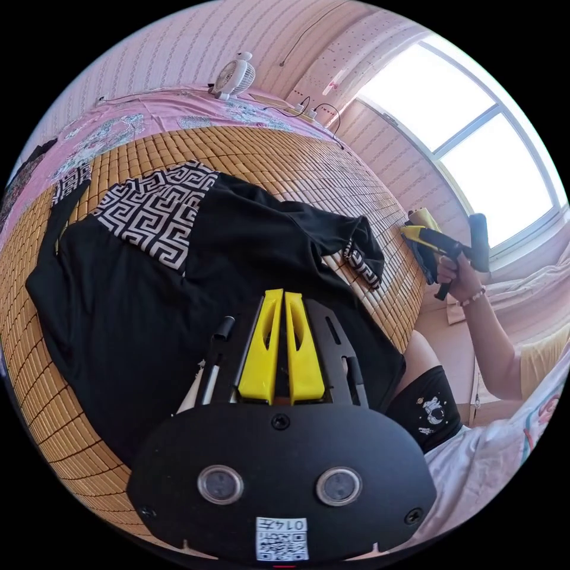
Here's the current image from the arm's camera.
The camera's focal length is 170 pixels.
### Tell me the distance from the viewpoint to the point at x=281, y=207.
roughly 28.1 centimetres

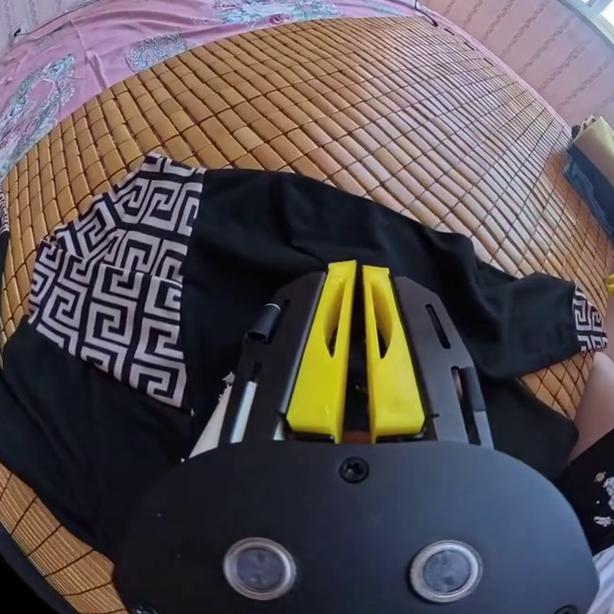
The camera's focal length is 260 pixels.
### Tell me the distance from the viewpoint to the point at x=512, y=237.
roughly 26.1 centimetres

